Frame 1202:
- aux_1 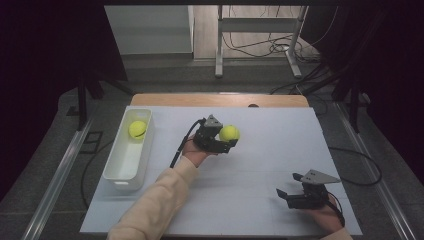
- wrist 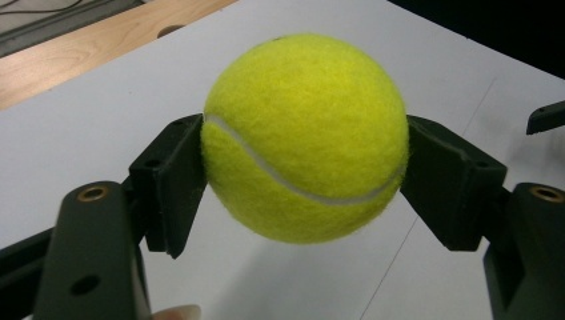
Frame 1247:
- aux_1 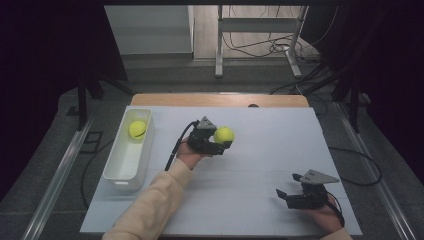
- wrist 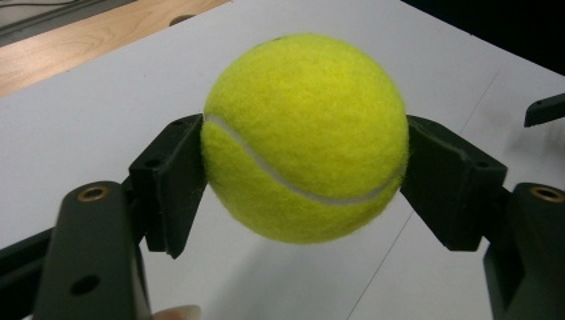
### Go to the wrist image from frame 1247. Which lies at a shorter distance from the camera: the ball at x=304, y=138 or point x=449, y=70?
The ball at x=304, y=138

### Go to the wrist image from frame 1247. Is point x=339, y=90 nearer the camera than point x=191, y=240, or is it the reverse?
Point x=339, y=90

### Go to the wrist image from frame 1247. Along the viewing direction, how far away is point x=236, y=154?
8.7 cm

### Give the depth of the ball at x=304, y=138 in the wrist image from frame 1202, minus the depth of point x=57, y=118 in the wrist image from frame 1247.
-14.8 cm

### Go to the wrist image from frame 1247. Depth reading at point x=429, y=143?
9.2 cm

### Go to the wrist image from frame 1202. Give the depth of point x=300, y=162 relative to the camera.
8.0 cm

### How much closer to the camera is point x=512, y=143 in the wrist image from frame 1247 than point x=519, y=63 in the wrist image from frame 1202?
8.0 cm

